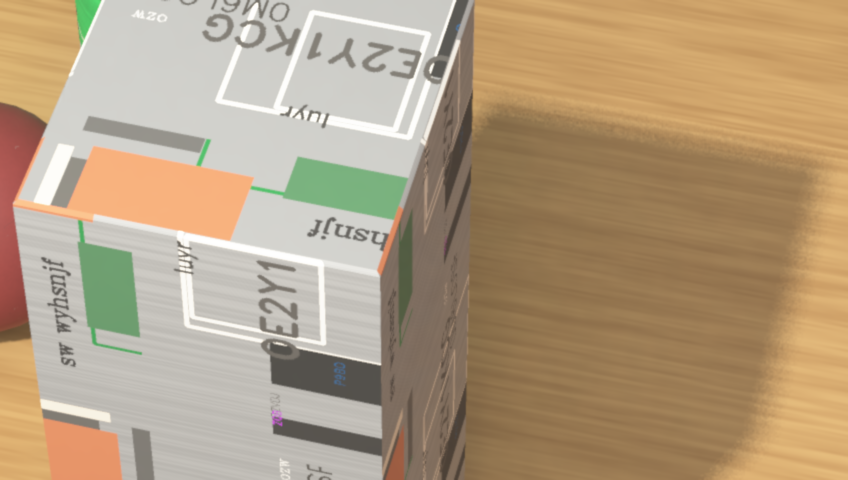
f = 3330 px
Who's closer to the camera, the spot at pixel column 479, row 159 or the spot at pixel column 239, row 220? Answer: the spot at pixel column 239, row 220
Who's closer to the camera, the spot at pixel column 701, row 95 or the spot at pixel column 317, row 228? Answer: the spot at pixel column 317, row 228
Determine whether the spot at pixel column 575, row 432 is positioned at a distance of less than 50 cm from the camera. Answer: no
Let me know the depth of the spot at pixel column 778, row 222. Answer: 84.0 cm
